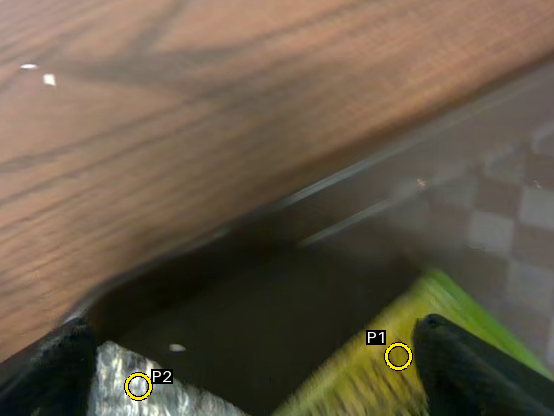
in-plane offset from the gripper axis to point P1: 4cm to the right and 2cm down.
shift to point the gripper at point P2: 4cm to the left and 4cm down.
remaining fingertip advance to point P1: 1cm.
